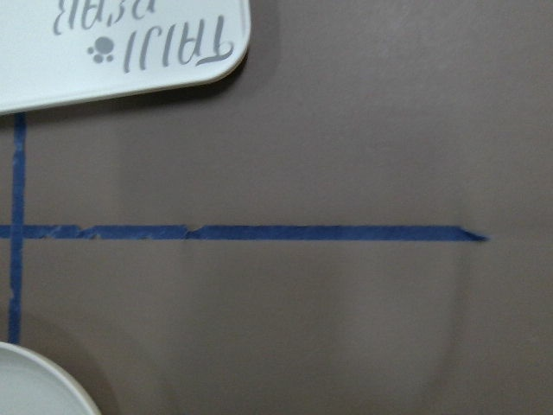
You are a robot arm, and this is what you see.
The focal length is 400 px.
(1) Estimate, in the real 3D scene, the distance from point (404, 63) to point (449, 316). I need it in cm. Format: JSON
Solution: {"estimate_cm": 16.2}
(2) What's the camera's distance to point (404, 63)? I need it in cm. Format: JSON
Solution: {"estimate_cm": 25.4}
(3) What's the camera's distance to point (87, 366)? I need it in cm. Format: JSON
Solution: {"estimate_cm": 27.6}
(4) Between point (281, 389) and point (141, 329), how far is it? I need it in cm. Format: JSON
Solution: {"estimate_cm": 10.2}
